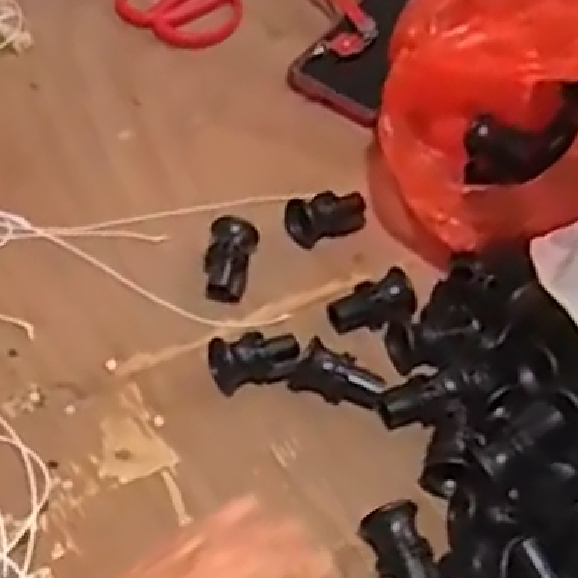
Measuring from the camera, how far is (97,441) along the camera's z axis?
0.53m

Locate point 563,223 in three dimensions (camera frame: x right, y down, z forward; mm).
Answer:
(157, -37, 596)

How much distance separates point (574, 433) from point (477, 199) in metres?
0.14

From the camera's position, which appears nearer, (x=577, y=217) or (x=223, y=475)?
(x=223, y=475)

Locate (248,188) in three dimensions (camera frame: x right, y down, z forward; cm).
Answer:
(-2.6, -6.4, 66.8)

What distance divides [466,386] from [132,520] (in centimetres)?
18.8

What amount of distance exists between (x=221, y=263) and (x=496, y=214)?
0.518ft

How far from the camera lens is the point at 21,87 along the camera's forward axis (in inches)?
27.71

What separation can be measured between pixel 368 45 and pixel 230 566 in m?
0.44

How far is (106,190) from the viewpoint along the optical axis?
650 mm

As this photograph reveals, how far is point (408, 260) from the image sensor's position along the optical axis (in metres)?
0.65

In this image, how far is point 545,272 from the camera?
575 mm

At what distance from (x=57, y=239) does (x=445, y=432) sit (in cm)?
25.3

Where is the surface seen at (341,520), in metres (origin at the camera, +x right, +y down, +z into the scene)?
(0.026, 0.115, 0.510)

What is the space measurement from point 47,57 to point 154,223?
0.18 metres

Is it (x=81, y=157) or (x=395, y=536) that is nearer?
(x=395, y=536)

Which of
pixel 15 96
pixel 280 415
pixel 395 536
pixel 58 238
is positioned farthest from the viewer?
pixel 15 96

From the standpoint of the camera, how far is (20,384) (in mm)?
548

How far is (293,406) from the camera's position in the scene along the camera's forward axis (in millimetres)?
556

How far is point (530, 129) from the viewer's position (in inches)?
26.87

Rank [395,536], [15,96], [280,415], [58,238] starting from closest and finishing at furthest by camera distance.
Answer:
[395,536] → [280,415] → [58,238] → [15,96]

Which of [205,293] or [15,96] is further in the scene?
[15,96]

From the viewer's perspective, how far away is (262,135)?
708 millimetres
